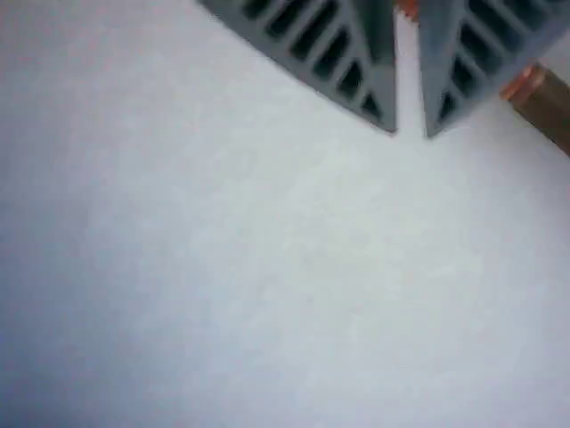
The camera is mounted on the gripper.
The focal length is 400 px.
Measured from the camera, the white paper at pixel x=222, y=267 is 172 millimetres away.
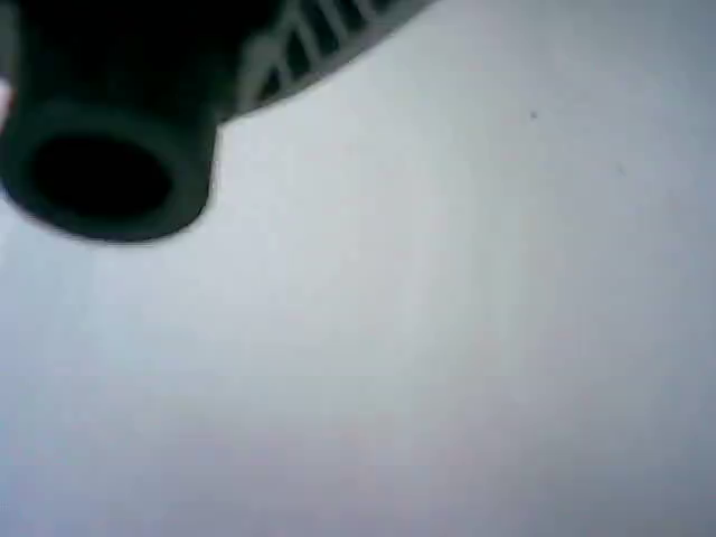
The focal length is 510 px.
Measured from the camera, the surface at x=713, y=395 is 220 millimetres away.
